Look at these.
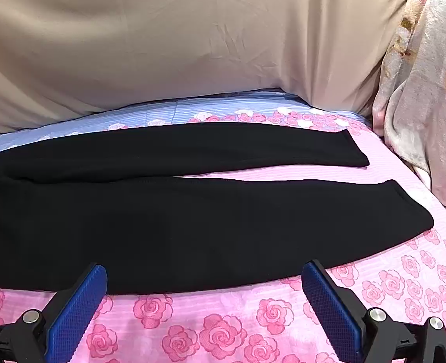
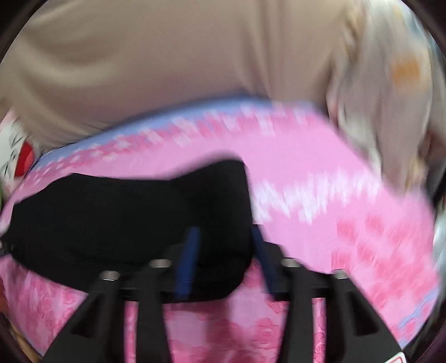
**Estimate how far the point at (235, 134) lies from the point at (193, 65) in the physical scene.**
22.1 cm.

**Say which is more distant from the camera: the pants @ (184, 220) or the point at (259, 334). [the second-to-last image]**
The pants @ (184, 220).

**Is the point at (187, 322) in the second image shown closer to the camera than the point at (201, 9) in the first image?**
Yep.

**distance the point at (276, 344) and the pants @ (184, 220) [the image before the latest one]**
16.4 cm.

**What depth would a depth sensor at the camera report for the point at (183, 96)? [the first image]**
54.2 cm.

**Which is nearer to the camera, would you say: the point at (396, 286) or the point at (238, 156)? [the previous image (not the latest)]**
The point at (396, 286).

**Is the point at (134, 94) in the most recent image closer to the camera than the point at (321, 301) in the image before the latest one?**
Nope.

